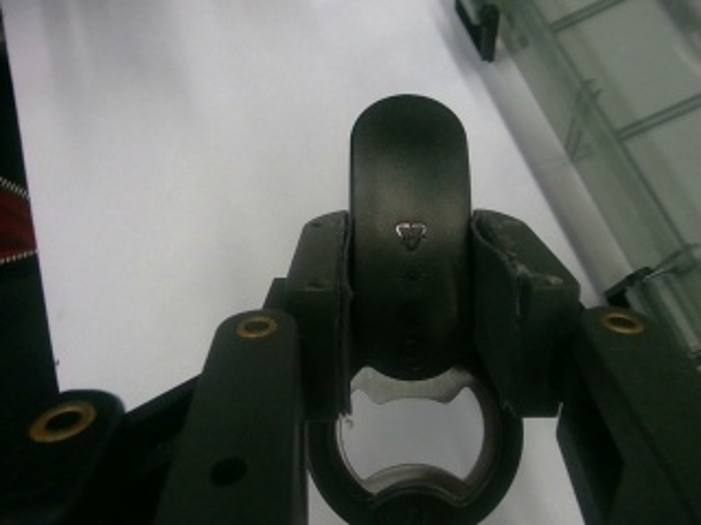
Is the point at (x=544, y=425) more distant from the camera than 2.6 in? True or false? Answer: true
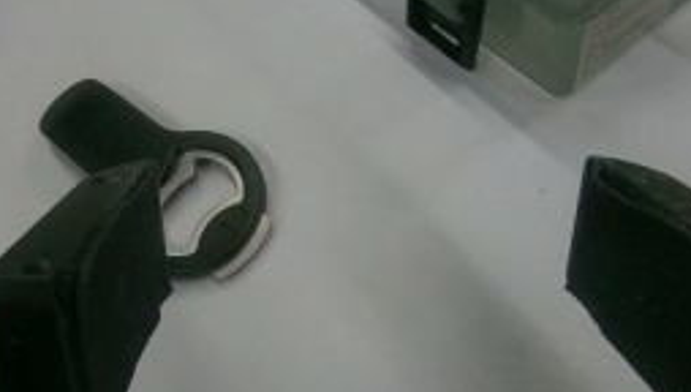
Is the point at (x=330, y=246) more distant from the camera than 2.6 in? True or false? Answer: true
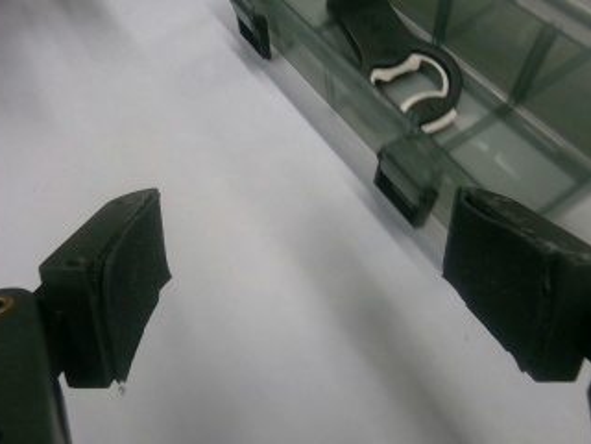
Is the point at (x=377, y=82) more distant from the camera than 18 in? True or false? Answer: false
